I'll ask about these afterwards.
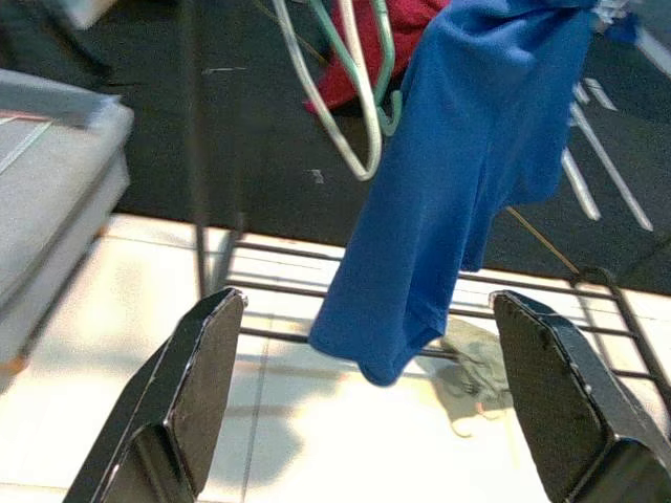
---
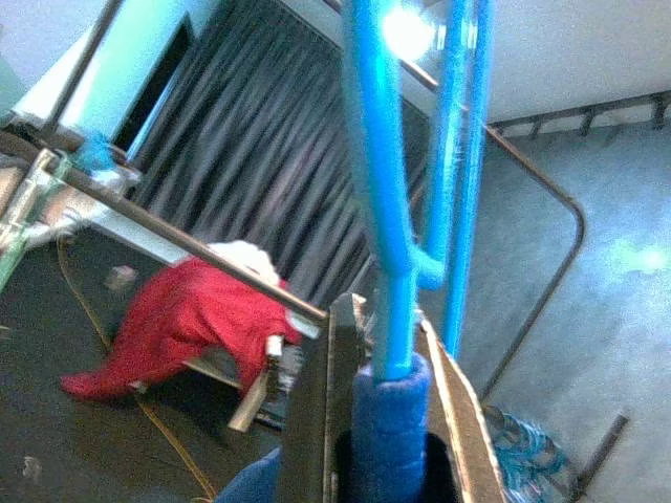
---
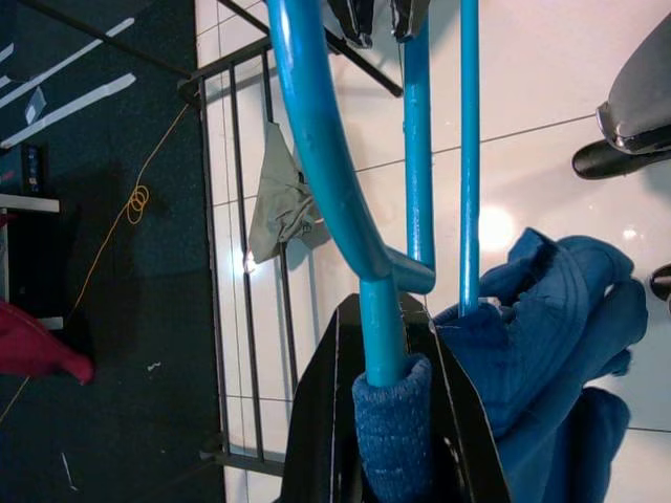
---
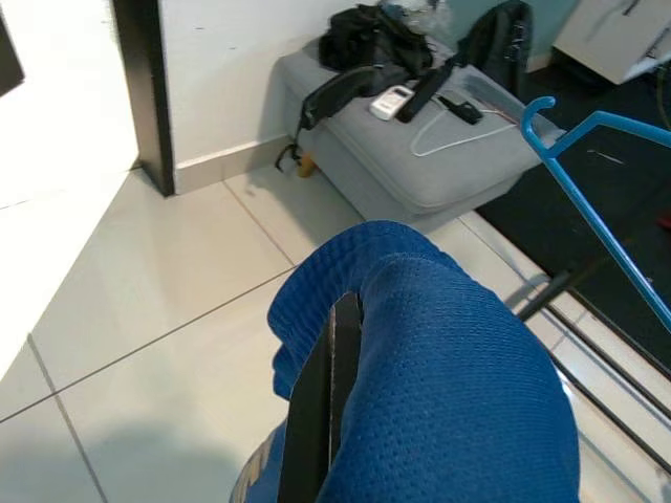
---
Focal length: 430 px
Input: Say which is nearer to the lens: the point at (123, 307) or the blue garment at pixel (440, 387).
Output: the blue garment at pixel (440, 387)
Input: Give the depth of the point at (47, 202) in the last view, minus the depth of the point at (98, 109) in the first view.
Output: 15.5cm
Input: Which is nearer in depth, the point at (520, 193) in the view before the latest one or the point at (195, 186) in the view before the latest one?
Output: the point at (520, 193) in the view before the latest one
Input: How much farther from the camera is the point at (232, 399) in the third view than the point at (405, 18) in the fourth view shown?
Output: 25.1cm
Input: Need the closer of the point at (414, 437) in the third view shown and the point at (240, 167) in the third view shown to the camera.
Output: the point at (414, 437) in the third view shown
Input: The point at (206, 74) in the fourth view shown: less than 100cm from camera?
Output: yes
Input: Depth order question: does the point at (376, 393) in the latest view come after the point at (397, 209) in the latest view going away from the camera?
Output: no
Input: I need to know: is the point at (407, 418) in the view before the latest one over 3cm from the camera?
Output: yes
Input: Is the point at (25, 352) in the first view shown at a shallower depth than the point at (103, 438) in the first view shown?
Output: no
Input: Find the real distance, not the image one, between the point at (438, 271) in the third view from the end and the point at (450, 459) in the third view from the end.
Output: approximately 3.4cm
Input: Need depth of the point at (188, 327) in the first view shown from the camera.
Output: approximately 8.6cm
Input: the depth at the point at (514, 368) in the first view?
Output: approximately 10.1cm
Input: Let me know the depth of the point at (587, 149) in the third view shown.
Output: approximately 74.9cm
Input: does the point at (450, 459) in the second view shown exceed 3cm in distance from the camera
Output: yes
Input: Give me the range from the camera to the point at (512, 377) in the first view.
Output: approximately 10.2cm
